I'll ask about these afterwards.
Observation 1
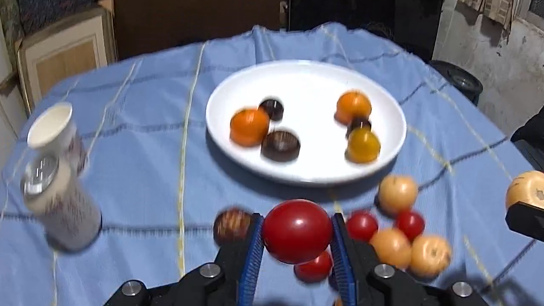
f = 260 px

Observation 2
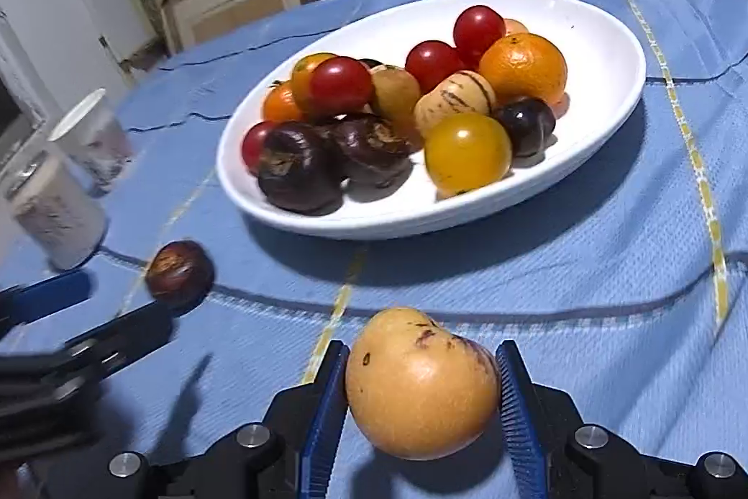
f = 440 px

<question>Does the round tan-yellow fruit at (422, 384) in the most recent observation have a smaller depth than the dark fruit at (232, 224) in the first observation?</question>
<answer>yes</answer>
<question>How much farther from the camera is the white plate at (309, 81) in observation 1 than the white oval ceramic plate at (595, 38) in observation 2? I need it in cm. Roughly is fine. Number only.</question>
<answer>17</answer>
